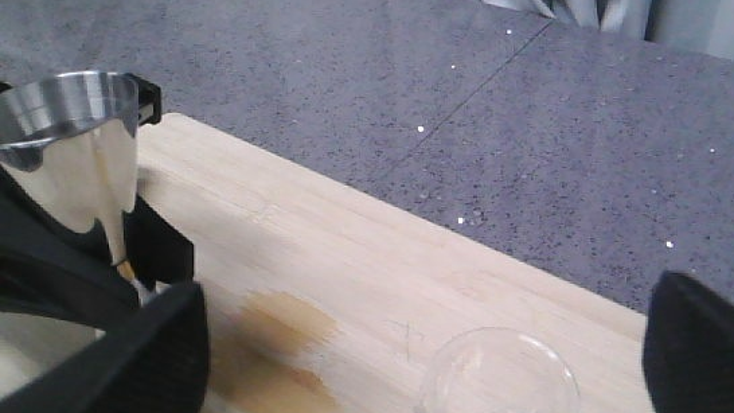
Operator: The cup at [500, 394] is the target. Which way does the wooden cutting board at [336, 289] have to move in the image to reach it, right or left?
(A) left (B) right
Robot: (B)
Operator: Assuming the cup at [500, 394] stays put, should the wooden cutting board at [336, 289] be carried down or up in the picture to reach it?
(A) down (B) up
Robot: (A)
Operator: gripper goes 30 cm forward, fingertips past the wooden cutting board at [336, 289]?
(A) No (B) Yes
Robot: (B)
